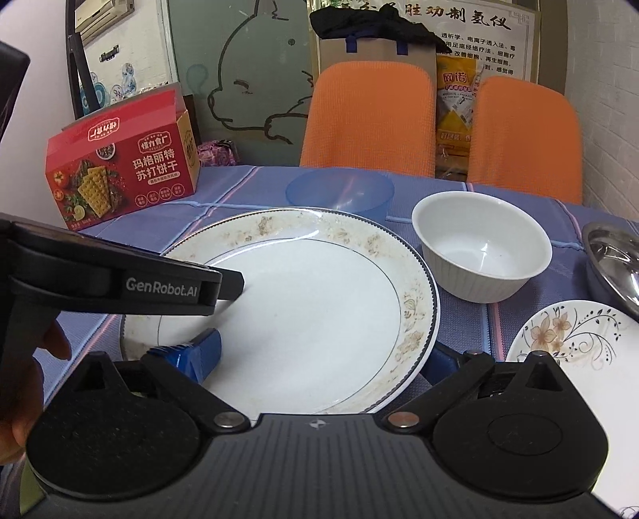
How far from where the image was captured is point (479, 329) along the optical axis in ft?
0.589

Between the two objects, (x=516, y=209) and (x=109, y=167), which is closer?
(x=516, y=209)

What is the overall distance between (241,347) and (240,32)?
4.833 ft

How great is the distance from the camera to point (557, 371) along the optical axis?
0.216 ft

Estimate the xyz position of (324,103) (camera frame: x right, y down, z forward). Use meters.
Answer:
(0.012, -0.425, 0.726)

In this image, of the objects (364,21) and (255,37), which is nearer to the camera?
(364,21)

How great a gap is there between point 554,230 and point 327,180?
26.3 centimetres

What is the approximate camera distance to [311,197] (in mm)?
293

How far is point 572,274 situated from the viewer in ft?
0.672

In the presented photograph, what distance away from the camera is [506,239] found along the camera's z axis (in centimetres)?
21.8

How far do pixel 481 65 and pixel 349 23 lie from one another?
1.738 feet

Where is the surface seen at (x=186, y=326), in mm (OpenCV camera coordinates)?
(-73, 36, 148)

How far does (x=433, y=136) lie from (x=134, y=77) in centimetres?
179.2

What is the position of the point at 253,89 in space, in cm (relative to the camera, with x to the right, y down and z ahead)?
(-32.1, -82.2, 123.7)

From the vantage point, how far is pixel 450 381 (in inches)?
2.79

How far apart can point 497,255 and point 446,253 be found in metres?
0.047

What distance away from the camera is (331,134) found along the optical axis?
0.752m

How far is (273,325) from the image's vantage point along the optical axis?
148 mm

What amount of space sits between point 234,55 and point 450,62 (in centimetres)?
96.9

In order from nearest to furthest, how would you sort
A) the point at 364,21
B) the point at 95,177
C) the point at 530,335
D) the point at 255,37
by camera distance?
the point at 530,335, the point at 95,177, the point at 364,21, the point at 255,37

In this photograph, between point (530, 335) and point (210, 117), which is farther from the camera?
point (210, 117)

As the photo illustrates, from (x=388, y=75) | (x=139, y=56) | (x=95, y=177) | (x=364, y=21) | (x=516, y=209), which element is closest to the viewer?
(x=516, y=209)

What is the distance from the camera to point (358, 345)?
0.132 m
